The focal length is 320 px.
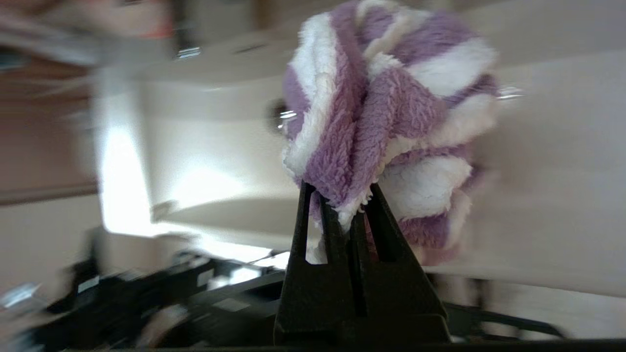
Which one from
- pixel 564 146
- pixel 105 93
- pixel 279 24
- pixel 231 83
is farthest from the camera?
pixel 105 93

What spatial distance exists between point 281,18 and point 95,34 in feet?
1.635

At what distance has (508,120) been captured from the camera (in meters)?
0.369

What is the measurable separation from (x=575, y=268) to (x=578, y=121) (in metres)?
0.161

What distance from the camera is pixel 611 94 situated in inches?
12.50

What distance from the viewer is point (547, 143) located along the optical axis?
0.350 meters

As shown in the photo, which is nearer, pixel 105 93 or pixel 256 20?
pixel 256 20

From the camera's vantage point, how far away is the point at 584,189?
33.7 centimetres

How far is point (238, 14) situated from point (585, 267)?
566mm

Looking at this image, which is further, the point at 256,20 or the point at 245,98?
the point at 245,98

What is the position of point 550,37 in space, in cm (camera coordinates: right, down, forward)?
(25.6, -15.2, 33.9)

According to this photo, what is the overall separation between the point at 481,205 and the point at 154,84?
0.635 meters

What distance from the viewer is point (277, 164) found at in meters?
0.621

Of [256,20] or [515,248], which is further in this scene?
[256,20]

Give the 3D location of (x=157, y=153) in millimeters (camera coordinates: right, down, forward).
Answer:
(-336, -50, 670)

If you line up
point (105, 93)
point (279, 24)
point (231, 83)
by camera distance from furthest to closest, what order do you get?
point (105, 93)
point (231, 83)
point (279, 24)

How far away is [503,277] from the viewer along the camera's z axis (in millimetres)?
378

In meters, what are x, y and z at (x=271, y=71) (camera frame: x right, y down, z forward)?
(-0.076, -0.187, 0.553)

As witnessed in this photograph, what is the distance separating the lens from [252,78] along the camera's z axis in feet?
1.935

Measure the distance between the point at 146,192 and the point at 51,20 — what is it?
387 mm

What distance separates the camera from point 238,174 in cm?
67.5

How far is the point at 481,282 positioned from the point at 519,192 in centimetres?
13.1

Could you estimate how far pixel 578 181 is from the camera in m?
0.340
